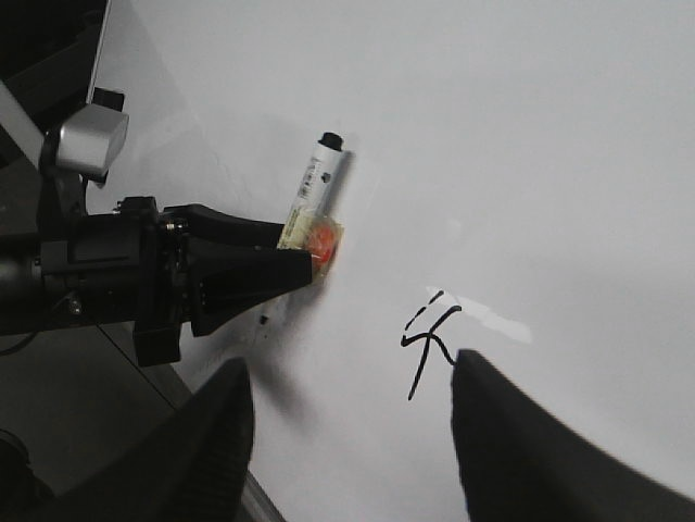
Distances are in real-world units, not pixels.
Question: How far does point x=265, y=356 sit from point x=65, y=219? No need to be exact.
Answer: Approx. 17 cm

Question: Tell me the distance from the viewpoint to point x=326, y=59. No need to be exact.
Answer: Approx. 38 cm

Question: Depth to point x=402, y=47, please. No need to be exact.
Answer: Approx. 32 cm

